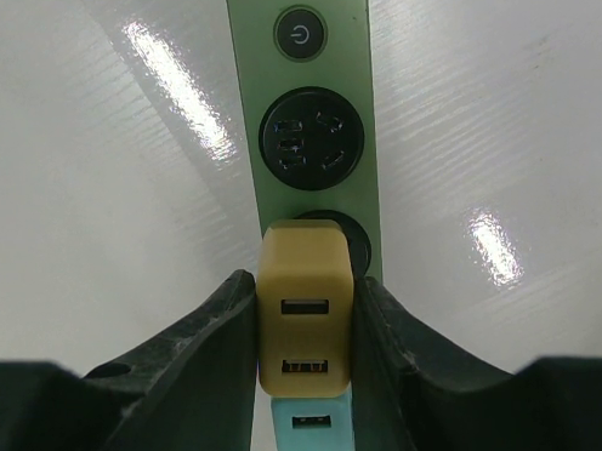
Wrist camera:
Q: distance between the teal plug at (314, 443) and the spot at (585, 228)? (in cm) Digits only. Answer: 15.1
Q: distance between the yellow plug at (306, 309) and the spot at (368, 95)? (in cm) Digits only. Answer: 7.9
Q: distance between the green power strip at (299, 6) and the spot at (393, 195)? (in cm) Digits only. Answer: 8.9
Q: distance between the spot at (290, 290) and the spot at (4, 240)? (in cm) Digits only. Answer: 16.1
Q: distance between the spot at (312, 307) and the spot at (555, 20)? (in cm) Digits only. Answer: 14.6
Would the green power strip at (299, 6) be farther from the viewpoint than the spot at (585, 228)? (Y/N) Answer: N
